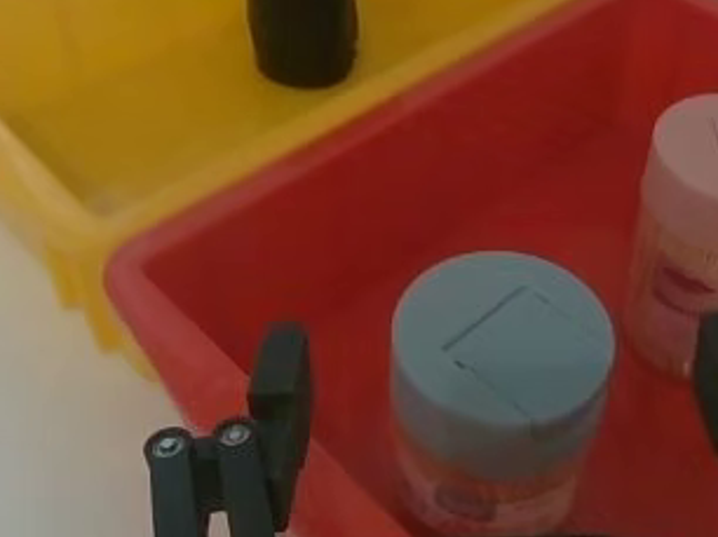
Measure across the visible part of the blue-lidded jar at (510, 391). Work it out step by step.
True size ≈ 4.4 cm
Edge pixels: (393, 391), (606, 391)
Size in pixels = 606 − 393 = 213 px
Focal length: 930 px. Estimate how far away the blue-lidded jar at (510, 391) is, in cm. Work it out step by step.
Distance = focal length × true size / size in pixels = 930 × 4.4 / 213 = 19.2 cm
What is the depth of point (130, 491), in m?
0.26
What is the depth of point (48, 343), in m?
0.30
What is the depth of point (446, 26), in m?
0.44
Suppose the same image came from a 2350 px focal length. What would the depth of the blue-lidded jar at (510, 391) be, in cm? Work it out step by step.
Distance = focal length × true size / size in pixels = 2350 × 4.4 / 213 = 48.5 cm
